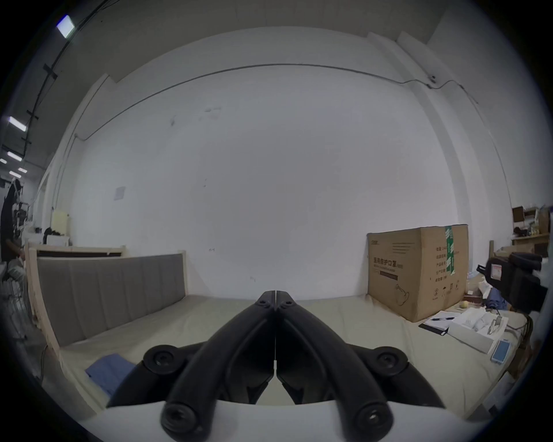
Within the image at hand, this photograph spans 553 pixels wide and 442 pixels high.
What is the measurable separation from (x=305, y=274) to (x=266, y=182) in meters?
0.788

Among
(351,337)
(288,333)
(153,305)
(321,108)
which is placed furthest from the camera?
(321,108)

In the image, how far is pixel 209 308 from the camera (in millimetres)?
940

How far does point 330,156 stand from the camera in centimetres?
129.5

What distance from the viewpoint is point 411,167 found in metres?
1.244

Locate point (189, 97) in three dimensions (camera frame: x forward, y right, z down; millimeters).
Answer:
(1469, -1087, -1556)

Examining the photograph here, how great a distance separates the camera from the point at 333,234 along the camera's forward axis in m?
1.217

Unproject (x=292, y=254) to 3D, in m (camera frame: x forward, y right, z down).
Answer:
(1.213, 0.116, 0.246)

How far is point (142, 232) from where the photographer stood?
4.185ft

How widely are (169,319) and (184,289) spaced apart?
0.470m

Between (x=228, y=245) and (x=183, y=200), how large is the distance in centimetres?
59.1

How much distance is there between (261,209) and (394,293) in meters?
1.115

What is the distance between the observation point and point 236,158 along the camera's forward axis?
52.29 inches

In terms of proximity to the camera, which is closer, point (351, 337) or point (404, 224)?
point (351, 337)

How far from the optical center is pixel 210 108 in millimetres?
1423

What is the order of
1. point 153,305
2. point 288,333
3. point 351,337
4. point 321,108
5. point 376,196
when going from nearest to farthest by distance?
point 288,333, point 351,337, point 153,305, point 376,196, point 321,108

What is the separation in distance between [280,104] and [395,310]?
1970mm

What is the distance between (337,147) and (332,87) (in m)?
0.941

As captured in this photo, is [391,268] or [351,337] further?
[391,268]

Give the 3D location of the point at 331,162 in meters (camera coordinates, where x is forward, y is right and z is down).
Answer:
(1.288, 0.468, -0.503)

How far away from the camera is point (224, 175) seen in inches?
51.70

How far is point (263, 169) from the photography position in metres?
1.305

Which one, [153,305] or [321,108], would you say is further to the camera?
[321,108]
